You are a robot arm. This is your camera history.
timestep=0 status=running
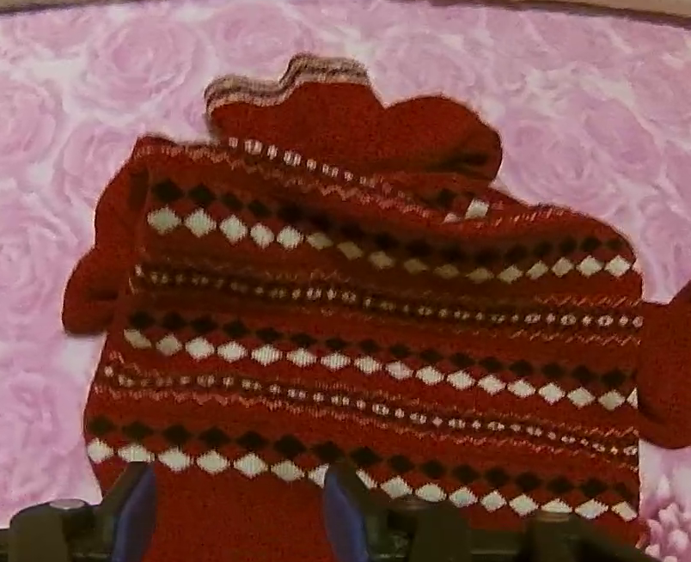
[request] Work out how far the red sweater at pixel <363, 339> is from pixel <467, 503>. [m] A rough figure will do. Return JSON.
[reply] {"result_m": 0.14}
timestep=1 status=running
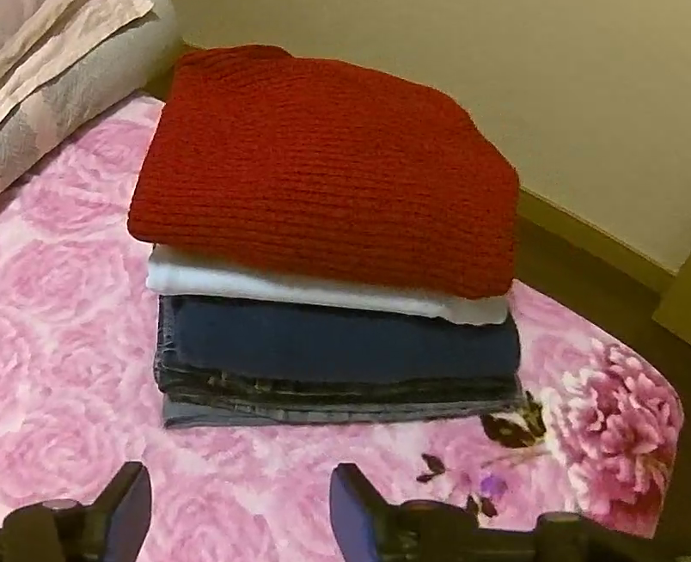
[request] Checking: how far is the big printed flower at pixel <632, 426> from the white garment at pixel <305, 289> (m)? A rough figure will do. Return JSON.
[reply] {"result_m": 0.37}
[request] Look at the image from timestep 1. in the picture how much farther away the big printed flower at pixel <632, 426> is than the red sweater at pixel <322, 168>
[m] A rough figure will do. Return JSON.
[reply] {"result_m": 0.16}
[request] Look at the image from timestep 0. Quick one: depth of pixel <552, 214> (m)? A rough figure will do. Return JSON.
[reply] {"result_m": 0.43}
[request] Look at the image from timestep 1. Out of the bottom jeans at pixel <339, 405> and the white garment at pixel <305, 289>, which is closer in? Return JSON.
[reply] {"result": "white garment"}
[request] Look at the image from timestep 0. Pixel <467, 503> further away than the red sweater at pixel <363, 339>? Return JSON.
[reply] {"result": false}
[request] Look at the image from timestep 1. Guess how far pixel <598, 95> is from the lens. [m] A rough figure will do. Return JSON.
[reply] {"result_m": 1.33}
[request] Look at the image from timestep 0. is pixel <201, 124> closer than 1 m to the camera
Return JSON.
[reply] {"result": true}
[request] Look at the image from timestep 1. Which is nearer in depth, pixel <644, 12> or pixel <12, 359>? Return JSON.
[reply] {"result": "pixel <12, 359>"}
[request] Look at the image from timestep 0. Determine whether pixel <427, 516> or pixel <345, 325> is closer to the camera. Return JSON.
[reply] {"result": "pixel <427, 516>"}
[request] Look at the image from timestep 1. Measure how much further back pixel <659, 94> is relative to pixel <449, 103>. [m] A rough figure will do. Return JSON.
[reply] {"result_m": 0.68}
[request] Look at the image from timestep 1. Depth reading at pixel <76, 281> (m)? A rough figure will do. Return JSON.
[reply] {"result_m": 0.61}
